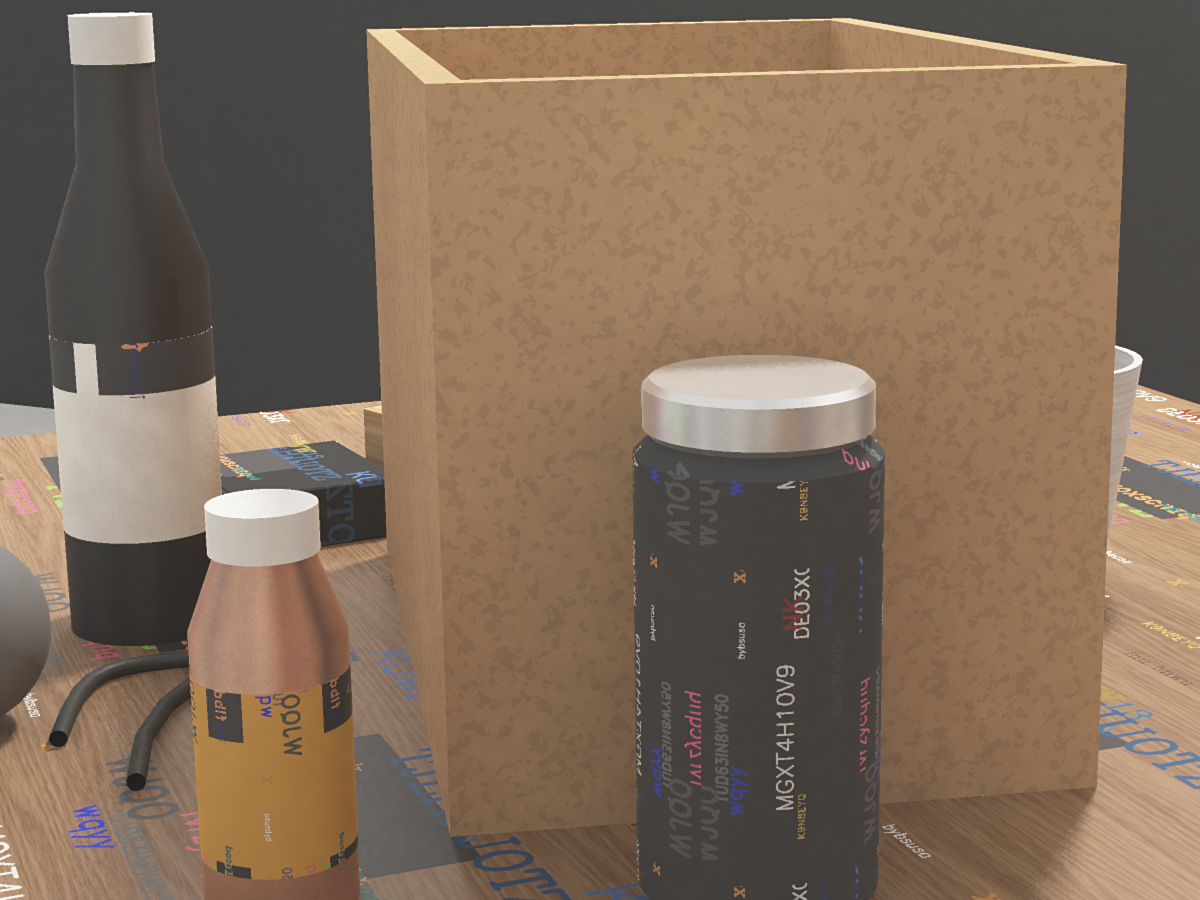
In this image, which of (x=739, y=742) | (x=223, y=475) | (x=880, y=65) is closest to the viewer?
(x=739, y=742)

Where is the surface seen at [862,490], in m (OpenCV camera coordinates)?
(0.067, 0.010, 0.558)

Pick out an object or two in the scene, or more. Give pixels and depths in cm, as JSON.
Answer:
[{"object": "jar", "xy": [758, 630], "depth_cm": 55.5}]

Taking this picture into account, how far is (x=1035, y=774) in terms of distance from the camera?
67.4 cm

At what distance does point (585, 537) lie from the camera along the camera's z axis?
63.4 centimetres

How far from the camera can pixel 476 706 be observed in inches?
25.23

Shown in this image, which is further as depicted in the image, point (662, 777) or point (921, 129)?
point (921, 129)

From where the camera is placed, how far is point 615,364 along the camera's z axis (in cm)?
62.3

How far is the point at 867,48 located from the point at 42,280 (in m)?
4.394

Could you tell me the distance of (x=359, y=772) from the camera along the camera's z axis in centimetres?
69.9

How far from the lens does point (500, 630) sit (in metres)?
0.637

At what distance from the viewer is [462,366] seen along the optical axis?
61.7cm

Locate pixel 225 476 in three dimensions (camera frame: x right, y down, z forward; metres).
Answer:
(-0.164, 0.012, 0.964)

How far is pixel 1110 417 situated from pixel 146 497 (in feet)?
1.173

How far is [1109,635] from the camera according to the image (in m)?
0.819

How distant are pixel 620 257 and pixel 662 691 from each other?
125 millimetres

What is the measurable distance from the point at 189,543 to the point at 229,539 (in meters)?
0.257

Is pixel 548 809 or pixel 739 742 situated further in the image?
pixel 548 809
